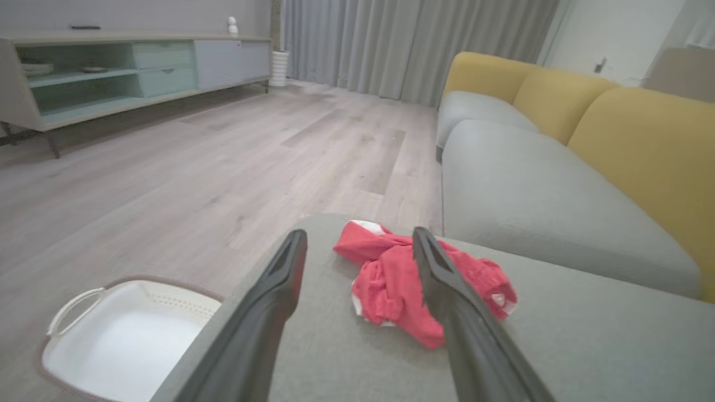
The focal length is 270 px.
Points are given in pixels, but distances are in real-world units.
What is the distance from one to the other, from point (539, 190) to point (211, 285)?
979mm

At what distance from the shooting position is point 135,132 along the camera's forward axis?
1.571 metres

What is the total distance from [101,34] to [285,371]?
1.942 meters

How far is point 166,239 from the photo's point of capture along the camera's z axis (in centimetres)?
90.5

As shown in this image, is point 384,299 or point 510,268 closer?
point 384,299

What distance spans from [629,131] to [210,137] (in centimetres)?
206.2

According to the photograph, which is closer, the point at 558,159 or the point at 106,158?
the point at 558,159

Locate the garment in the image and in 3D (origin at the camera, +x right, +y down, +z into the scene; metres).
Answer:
[391, 279], at (0.039, 0.074, 0.305)

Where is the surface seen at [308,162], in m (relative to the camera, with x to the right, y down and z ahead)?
(-0.276, -0.293, 1.559)

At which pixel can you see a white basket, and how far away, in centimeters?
[129,341], 53.3 centimeters

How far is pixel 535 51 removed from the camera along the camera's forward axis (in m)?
2.972

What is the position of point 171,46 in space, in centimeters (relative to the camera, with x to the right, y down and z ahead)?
(-112.5, -101.6, 159.9)

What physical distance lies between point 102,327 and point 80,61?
1.547 meters

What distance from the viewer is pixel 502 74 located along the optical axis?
239.7 centimetres

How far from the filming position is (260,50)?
2435 mm

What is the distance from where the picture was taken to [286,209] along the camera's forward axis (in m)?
1.144

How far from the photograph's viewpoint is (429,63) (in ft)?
10.748

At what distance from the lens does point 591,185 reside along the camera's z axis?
2.824 feet

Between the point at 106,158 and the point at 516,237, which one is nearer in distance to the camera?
the point at 516,237
